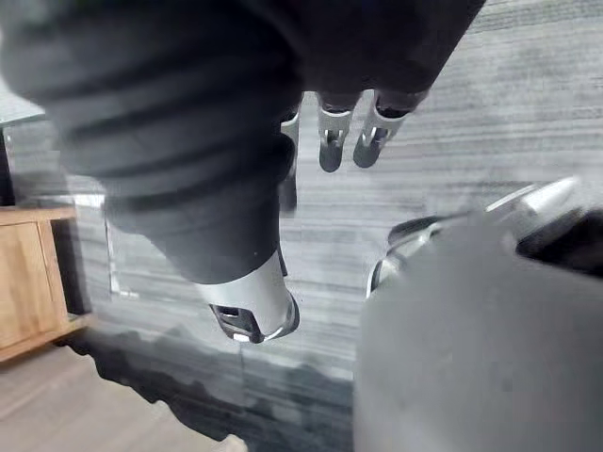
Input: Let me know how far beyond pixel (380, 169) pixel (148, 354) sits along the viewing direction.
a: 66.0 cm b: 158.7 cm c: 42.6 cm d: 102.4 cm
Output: c
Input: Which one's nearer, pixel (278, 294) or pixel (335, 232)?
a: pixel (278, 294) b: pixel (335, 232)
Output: a
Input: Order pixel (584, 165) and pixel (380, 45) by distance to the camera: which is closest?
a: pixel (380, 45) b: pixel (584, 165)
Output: a
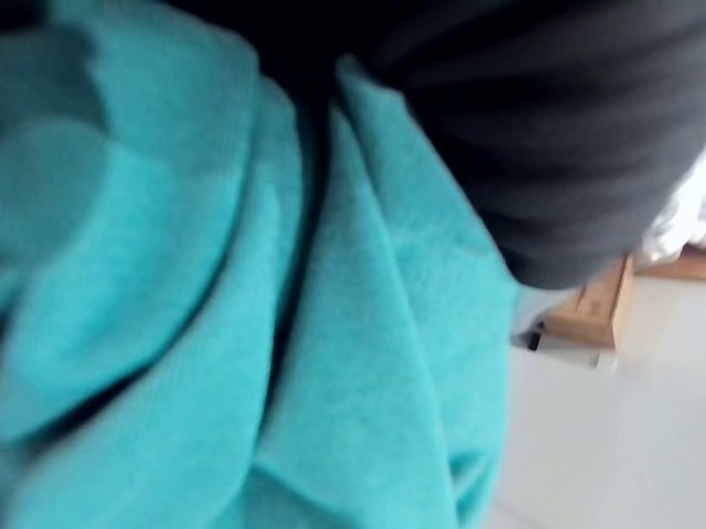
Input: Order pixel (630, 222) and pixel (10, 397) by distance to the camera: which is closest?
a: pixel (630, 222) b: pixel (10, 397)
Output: b
